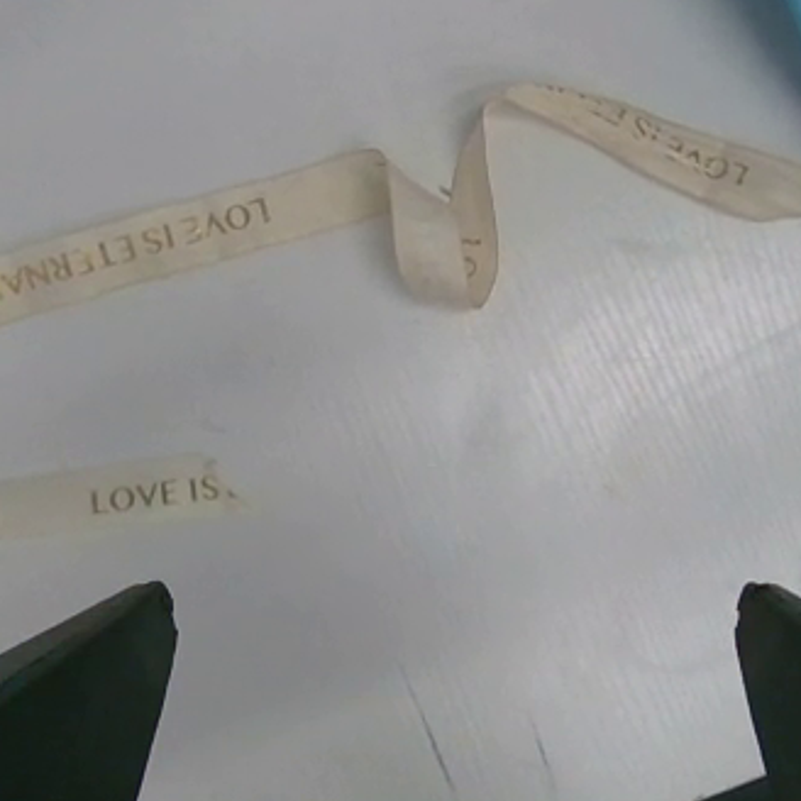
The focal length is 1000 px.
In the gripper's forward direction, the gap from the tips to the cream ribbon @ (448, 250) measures 243 mm.
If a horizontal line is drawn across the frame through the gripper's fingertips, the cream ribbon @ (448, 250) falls above it.
